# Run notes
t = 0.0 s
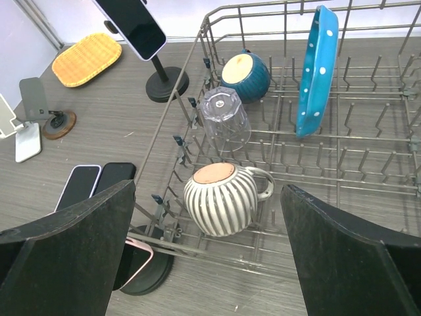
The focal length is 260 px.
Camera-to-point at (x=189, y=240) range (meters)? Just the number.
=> 0.435
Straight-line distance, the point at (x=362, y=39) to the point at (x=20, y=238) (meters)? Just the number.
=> 0.707
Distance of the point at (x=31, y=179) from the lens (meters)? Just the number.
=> 0.588
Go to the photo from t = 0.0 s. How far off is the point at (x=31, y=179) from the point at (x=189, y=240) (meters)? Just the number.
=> 0.417
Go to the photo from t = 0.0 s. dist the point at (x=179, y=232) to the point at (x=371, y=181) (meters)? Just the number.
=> 0.322
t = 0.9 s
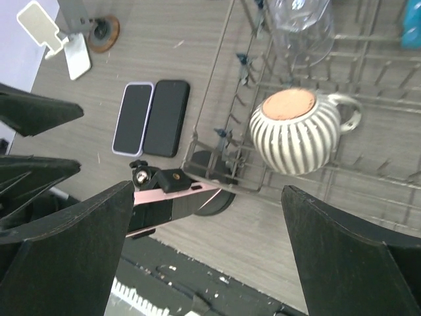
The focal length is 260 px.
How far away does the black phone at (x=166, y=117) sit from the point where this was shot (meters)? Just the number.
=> 0.484
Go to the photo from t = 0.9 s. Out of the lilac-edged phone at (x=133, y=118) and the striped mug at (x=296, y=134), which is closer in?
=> striped mug
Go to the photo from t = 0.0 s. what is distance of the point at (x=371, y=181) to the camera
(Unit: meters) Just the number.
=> 0.414
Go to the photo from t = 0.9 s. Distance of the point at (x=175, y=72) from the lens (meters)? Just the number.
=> 0.505
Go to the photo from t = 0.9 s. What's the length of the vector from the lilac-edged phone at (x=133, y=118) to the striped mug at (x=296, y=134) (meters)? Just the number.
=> 0.353
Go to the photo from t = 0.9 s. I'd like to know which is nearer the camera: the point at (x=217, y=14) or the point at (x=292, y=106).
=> point at (x=292, y=106)
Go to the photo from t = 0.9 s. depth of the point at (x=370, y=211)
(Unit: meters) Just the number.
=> 0.342
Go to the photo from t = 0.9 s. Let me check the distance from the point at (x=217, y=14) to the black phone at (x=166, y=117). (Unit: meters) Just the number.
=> 0.221
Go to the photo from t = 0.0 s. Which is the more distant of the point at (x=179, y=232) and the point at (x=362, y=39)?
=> point at (x=362, y=39)
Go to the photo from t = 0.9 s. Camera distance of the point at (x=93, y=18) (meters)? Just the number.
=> 0.604
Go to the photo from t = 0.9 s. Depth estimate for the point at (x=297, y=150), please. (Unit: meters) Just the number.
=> 0.266
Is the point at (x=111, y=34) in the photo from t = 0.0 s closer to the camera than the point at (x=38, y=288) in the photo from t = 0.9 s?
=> Nope
